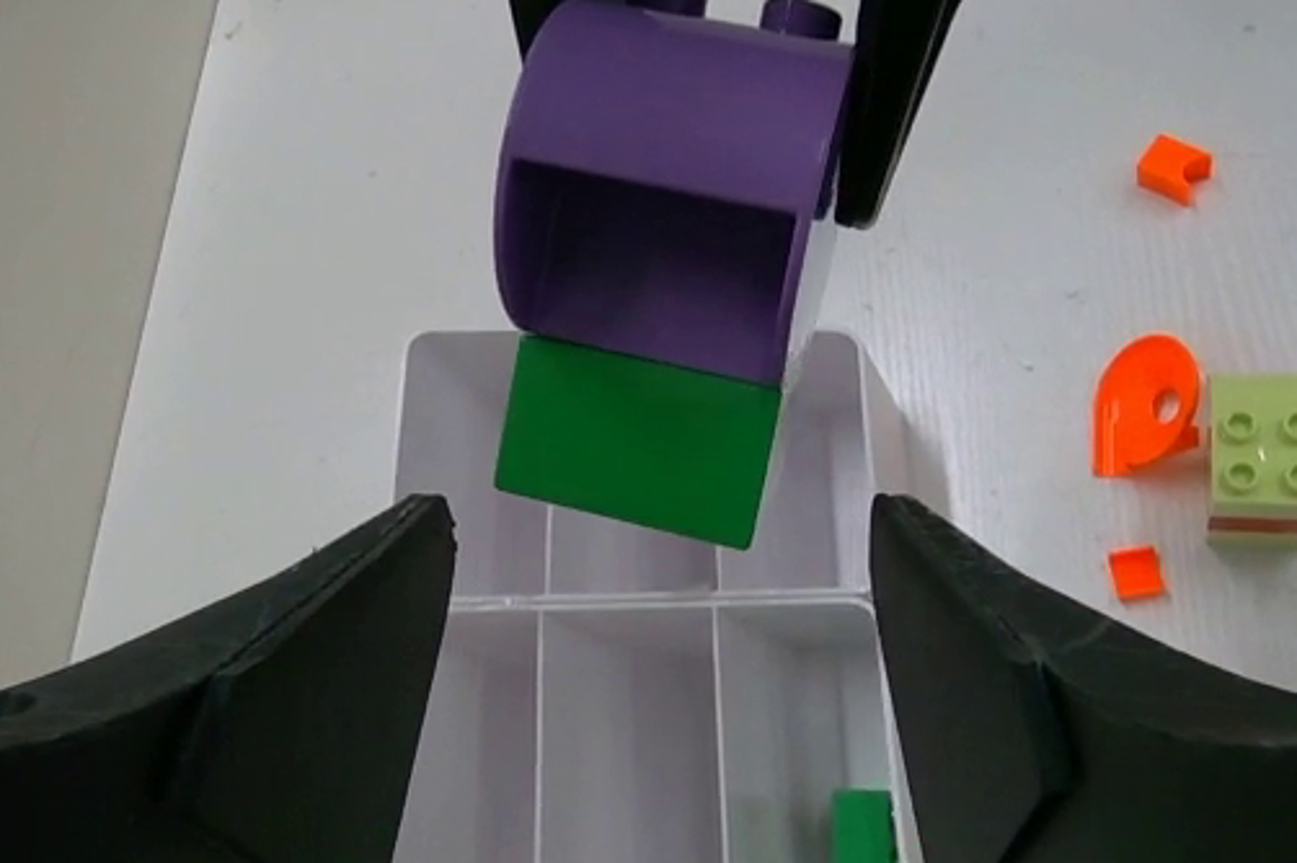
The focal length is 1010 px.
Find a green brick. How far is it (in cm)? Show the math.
Location: (1272, 458)
Endpoints: (1271, 375), (1271, 520)
Apparent span = 520 - 375 = 145 px
True span ≈ 4.5 cm
Depth = focal length · true span / apparent span = 1010 · 4.5 / 145 = 31.3 cm
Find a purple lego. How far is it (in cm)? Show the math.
Location: (665, 179)
Endpoints: (508, 132), (821, 200)
Apparent span = √((821 - 508)² + (200 - 132)²) = 320 px
True span ≈ 3.2 cm
Depth = focal length · true span / apparent span = 1010 · 3.2 / 320 = 10.1 cm
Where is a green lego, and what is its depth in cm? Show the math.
Location: (623, 437)
Endpoints: (507, 412), (766, 470)
Apparent span = √((766 - 507)² + (470 - 412)²) = 265 px
True span ≈ 3.1 cm
Depth = focal length · true span / apparent span = 1010 · 3.1 / 265 = 11.8 cm
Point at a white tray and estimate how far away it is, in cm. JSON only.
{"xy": [652, 709], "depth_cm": 37.6}
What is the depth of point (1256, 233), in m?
0.383
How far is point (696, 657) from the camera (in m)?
0.404
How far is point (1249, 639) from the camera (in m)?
0.339
